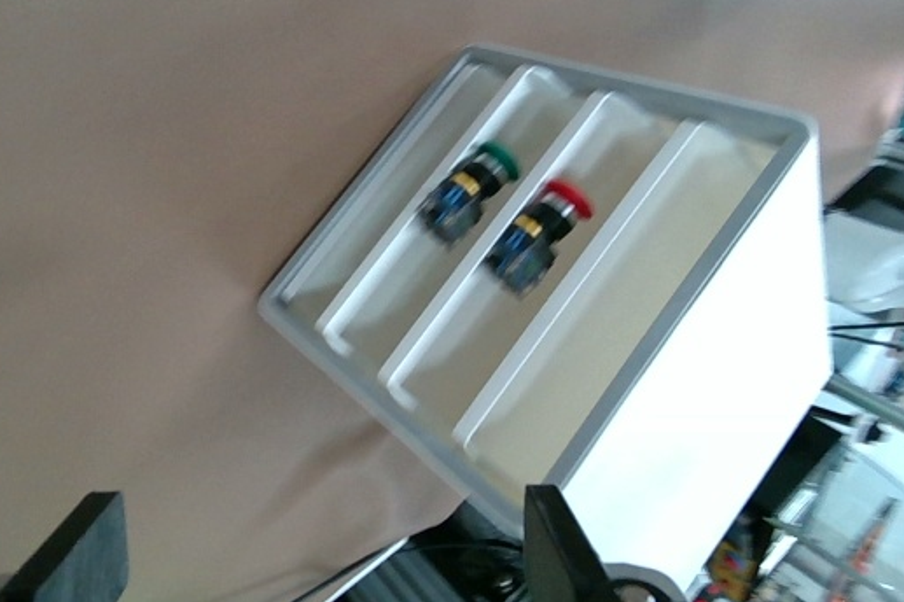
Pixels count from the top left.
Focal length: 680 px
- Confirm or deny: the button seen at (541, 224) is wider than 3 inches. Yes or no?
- No.
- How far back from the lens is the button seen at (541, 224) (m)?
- 0.448 metres.
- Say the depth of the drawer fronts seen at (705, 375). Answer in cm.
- 40.7 centimetres.
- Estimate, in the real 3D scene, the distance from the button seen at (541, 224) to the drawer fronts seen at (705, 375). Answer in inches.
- 5.3 inches.
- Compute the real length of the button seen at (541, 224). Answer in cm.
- 8.0 centimetres.
